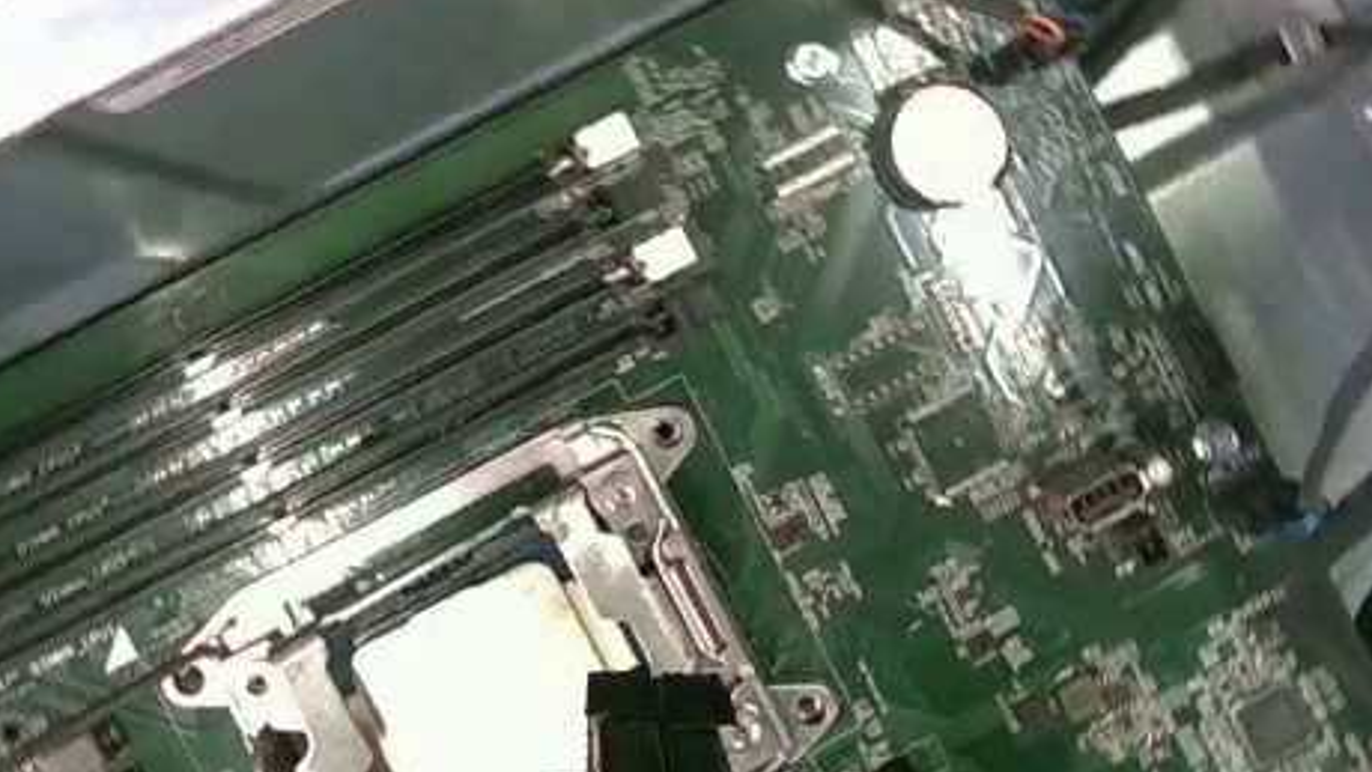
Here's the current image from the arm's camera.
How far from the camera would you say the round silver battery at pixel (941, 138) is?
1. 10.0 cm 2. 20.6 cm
2
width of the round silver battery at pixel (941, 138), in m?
0.024 m
